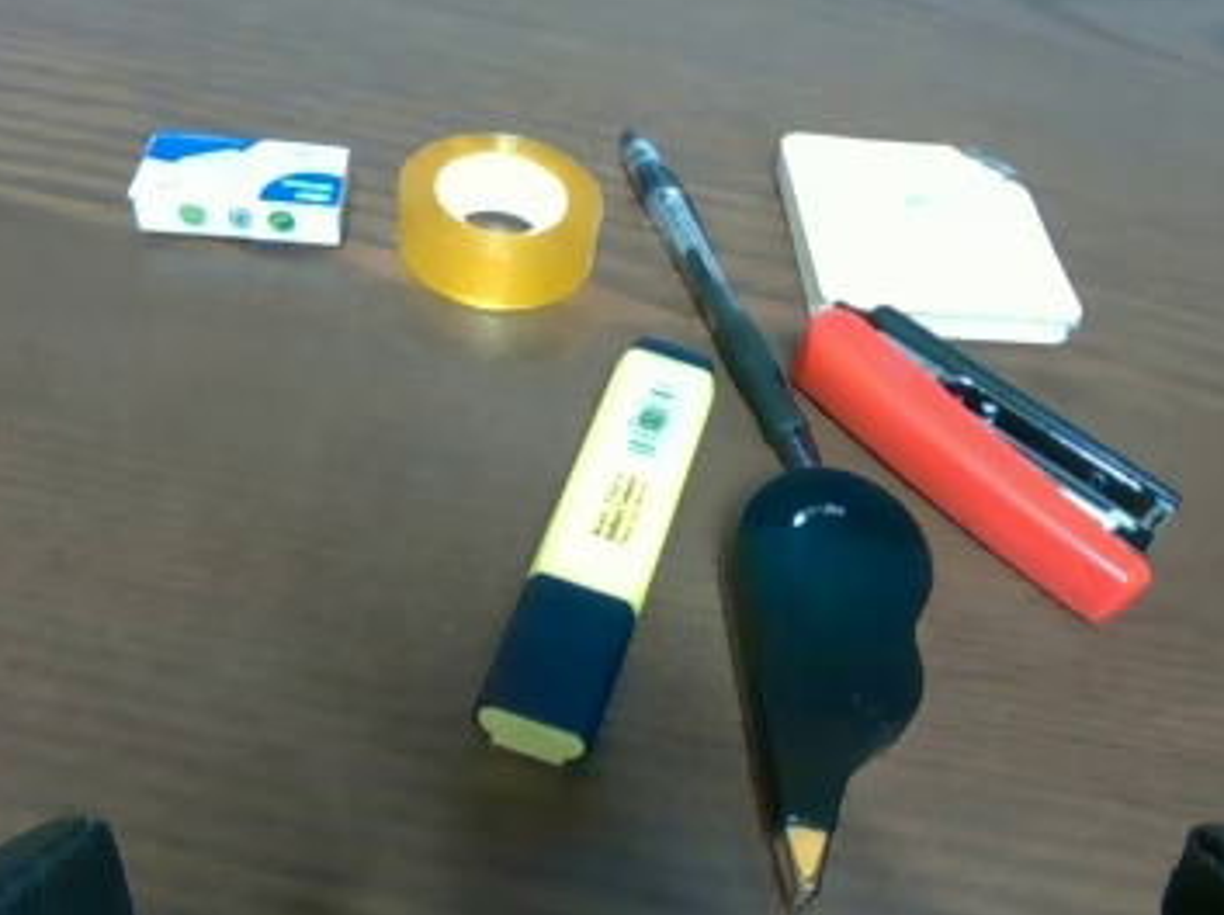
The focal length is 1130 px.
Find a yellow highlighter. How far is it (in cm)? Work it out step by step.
Location: (563, 653)
Edge pixels: (544, 530), (652, 568)
Size in the image = √((652 - 544)² + (568 - 530)²) = 114 px
Actual size ≈ 2.4 cm
Depth = focal length · actual size / size in the image = 1130 · 2.4 / 114 = 23.8 cm
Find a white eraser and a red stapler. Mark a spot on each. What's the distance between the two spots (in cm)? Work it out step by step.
White eraser: pixel (223, 188), depth ≈ 29.3 cm
Red stapler: pixel (1024, 480), depth ≈ 27.0 cm
Gap in the image plane ≈ 21.5 cm
Depth gap = 29.3 - 27.0 = 2.3 cm
Total distance = √(gap in the image plane² + depth gap²) = √(21.5² + 2.3²) = 21.6 cm
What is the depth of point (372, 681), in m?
0.23
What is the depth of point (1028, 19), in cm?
46.7
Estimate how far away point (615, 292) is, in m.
0.32
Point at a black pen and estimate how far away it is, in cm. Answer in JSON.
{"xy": [754, 376], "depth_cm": 29.3}
